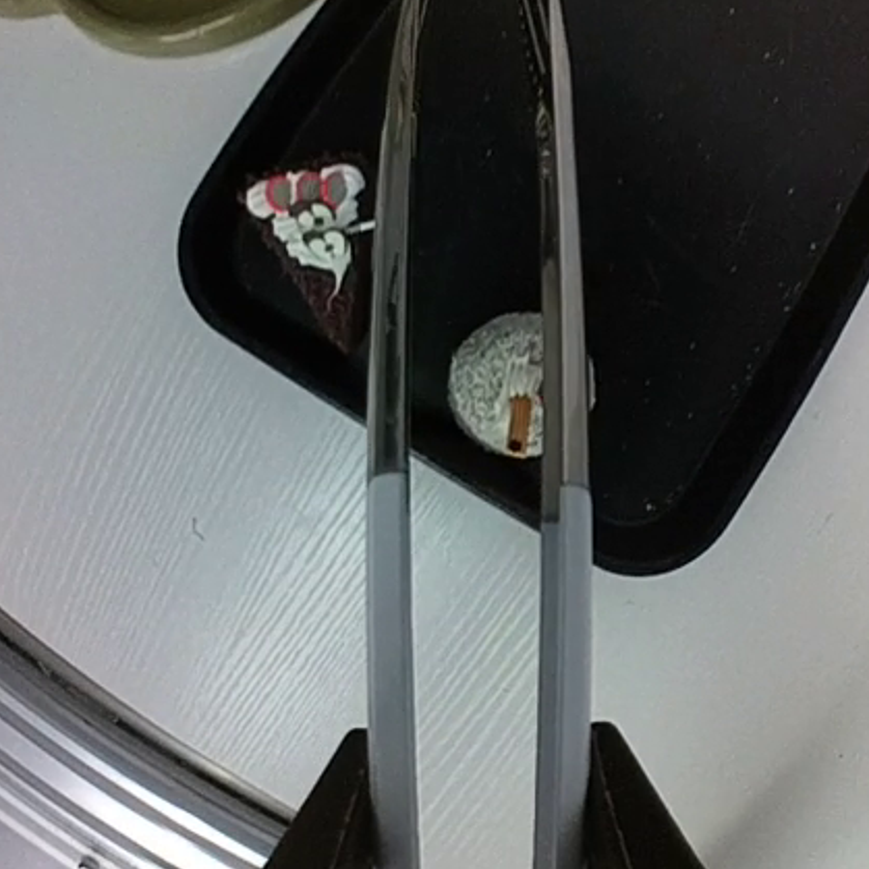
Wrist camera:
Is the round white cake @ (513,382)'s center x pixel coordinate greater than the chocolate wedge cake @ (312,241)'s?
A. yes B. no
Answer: A. yes
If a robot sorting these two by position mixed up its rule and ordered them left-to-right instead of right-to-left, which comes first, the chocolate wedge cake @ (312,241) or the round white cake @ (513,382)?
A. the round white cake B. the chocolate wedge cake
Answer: B. the chocolate wedge cake
